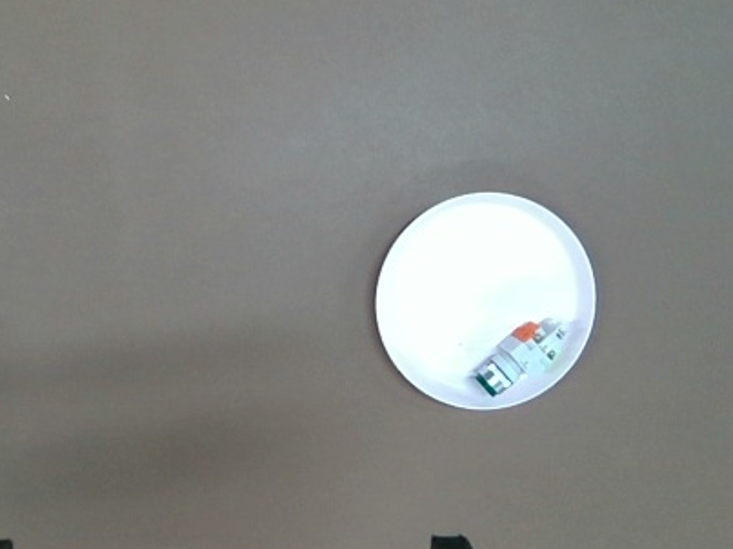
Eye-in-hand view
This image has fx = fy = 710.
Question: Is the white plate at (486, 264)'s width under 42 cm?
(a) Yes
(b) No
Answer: a

